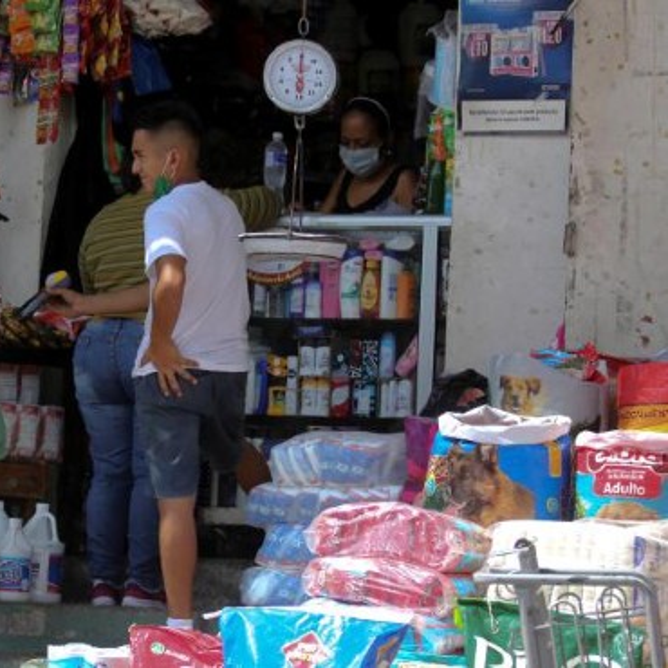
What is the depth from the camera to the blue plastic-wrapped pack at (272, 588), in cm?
1406.6
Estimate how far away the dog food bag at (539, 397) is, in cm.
1377.3
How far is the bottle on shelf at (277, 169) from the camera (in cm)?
1804.8
